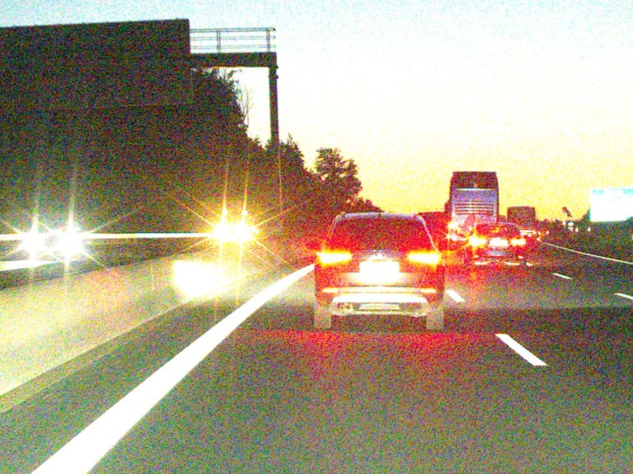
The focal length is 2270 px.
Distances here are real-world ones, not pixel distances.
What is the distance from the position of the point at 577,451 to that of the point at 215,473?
2901 millimetres

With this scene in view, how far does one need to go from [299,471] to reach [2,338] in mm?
5811

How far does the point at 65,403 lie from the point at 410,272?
10210 mm

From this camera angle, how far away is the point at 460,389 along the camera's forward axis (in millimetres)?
20732

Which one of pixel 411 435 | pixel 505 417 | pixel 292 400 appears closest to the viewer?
pixel 411 435

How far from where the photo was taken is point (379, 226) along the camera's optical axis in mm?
28988

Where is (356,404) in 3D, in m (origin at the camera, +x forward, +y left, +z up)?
(18.77, -0.34, -1.38)

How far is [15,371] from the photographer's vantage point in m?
19.0

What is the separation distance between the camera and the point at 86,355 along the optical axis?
75.7 ft

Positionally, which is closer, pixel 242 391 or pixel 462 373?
pixel 242 391

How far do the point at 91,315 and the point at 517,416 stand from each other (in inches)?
320

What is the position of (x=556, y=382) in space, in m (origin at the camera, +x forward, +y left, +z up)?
(21.78, -2.30, -1.39)

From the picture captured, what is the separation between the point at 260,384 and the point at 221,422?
12.8 ft

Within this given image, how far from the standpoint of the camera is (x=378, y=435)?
16.2 m

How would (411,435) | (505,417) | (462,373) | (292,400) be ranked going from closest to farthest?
1. (411,435)
2. (505,417)
3. (292,400)
4. (462,373)

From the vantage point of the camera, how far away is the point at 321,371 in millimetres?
22901

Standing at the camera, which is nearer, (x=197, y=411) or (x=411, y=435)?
(x=411, y=435)

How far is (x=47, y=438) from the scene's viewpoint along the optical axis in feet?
51.6

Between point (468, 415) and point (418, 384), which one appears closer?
point (468, 415)

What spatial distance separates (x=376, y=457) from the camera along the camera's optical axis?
14.7 m

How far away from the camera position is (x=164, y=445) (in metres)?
15.2

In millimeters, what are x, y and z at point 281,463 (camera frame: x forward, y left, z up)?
(14257, 219, -1412)

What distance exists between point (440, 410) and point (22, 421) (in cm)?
358
